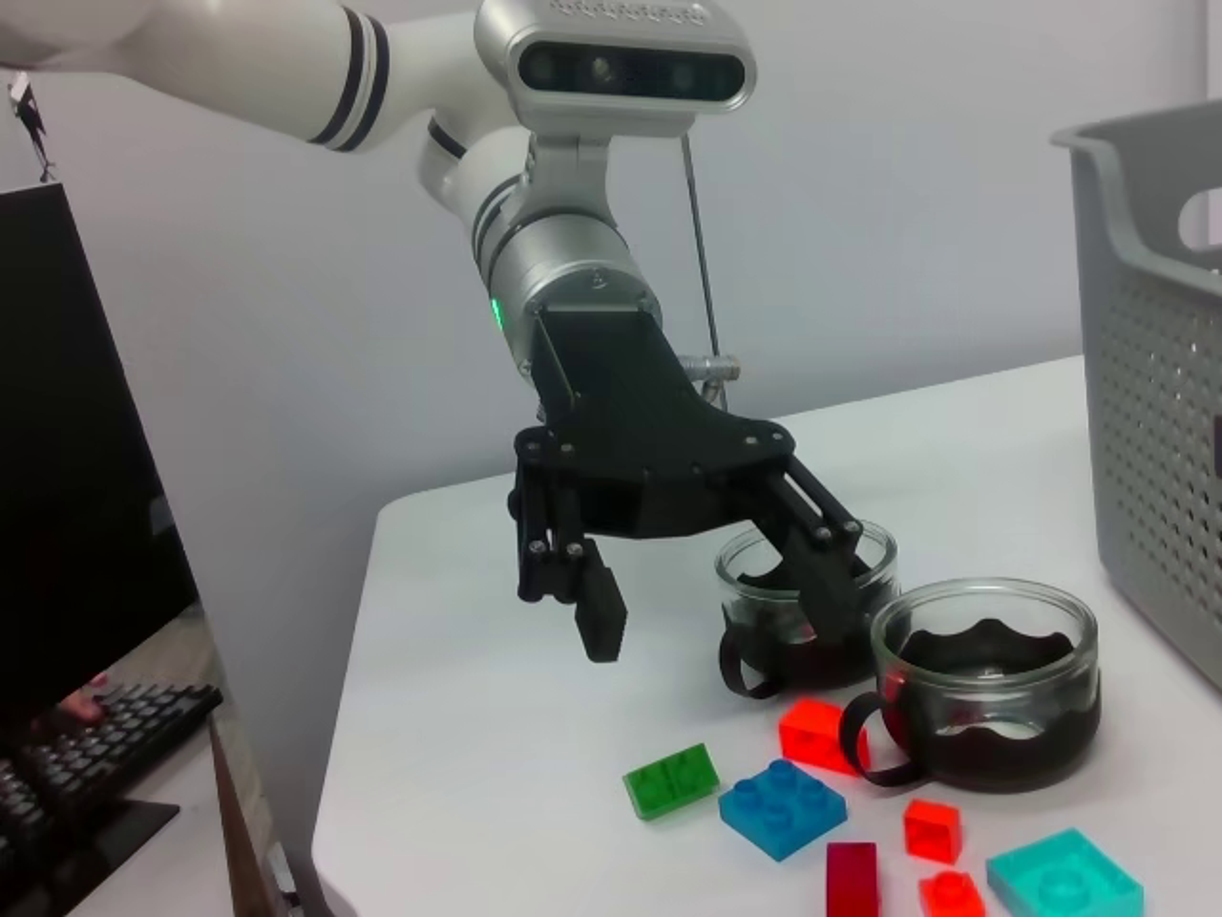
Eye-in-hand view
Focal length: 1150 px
**In comparison with the keyboard at [107, 736], is the green block at [671, 780] positioned left or right in the photo?**
Right.

**I need to know whether the green block at [671, 780] is narrow enough for fingers that open to 0.3 inches. Is it? Return a boolean.**
False

**Does the keyboard at [107, 736] have to move farther from or closer to the camera to get to the green block at [671, 780]?**
Closer.

